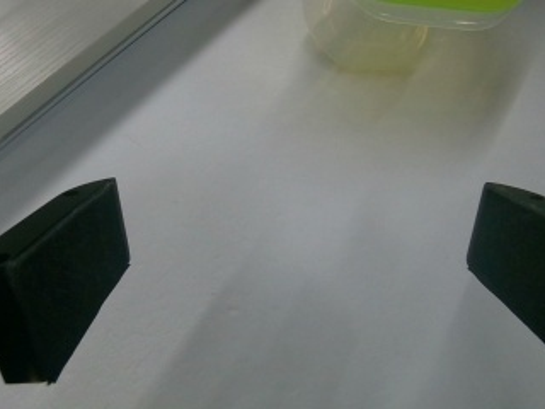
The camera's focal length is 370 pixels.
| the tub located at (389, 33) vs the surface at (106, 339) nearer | surface at (106, 339) |
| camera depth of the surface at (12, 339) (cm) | 6 |
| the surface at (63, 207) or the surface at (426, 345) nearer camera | surface at (63, 207) |
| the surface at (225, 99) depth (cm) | 19 |
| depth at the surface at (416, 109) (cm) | 18 |
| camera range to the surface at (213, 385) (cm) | 12 |
